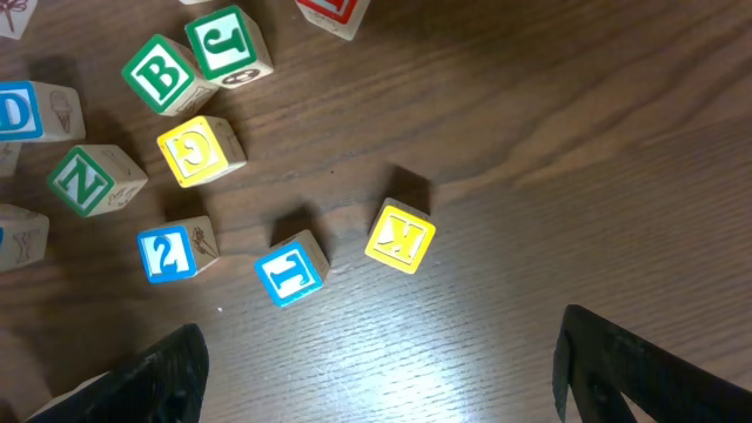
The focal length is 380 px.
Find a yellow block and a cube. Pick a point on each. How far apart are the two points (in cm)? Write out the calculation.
Yellow block: pixel (401, 240), depth ≈ 20.6 cm
Cube: pixel (98, 180), depth ≈ 20.7 cm
Gap in the image plane ≈ 16.9 cm
Depth gap = 20.7 − 20.6 = 0.1 cm
Straight-line distance = √(gap in the image plane² + depth gap²) = √(16.9² + 0.1²) = 16.9 cm
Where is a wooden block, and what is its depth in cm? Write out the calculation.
Position in the image: (162, 76)
Opposite edges: (146, 102), (193, 55)
Apparent span = √((193 − 146)² + (102 − 55)²) = 66 px
Actual span ≈ 3.5 cm
Depth = focal length × actual span / apparent span = 380 × 3.5 / 66 = 20.2 cm
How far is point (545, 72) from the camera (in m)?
0.22
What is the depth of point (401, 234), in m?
0.20
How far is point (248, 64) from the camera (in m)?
0.19
